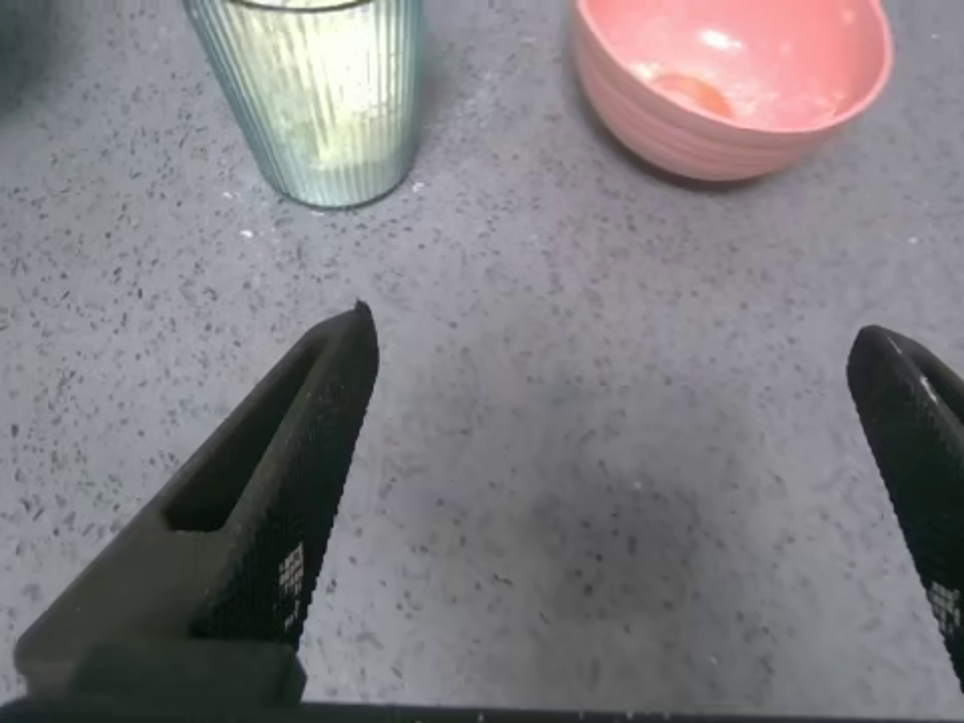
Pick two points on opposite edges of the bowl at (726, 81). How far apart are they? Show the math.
True size ≈ 12.8 cm
Edge pixels: (585, 90), (880, 90)
Apparent size = 880 − 585 = 295 px
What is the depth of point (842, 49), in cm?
31.3
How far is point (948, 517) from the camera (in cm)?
9.1
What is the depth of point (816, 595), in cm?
26.1
